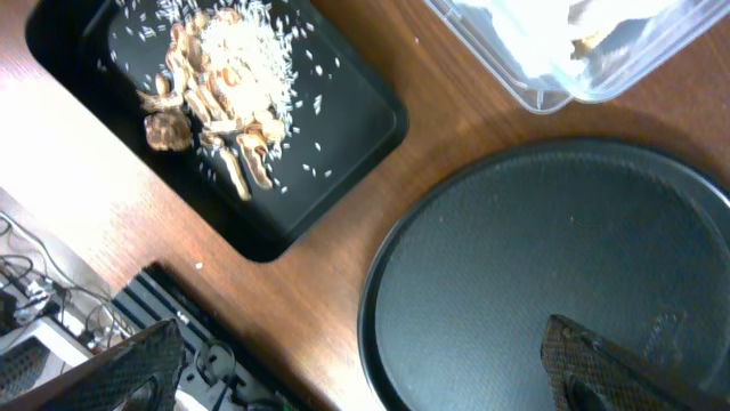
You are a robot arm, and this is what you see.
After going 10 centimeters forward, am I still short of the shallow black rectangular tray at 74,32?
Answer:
yes
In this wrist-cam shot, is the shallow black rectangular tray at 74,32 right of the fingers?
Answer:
no
